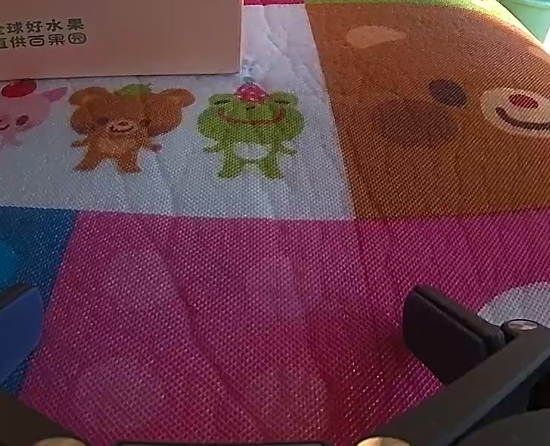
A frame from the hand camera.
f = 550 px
I want to know how far point (x=466, y=410) is from the camera. Answer in a sentence.
Point (x=466, y=410) appears at a camera distance of 6.9 cm.
Compute the depth of point (x=280, y=95) in camera coordinates. Answer in a sentence.
The depth of point (x=280, y=95) is 24.6 cm.
Find the distance between point (x=503, y=405) and the camera. Answer in a sentence.
Looking through the camera, point (x=503, y=405) is about 7.3 cm away.
What's the range from the camera to point (x=167, y=87)? Answer in a sentence.
From the lens, point (x=167, y=87) is about 24.7 cm away.
Can you estimate how far point (x=466, y=410) is from point (x=441, y=23)? Answer in a sentence.
The distance of point (x=441, y=23) from point (x=466, y=410) is about 29.4 cm.
Is point (x=57, y=8) at a shallower depth than point (x=441, y=23)?
yes
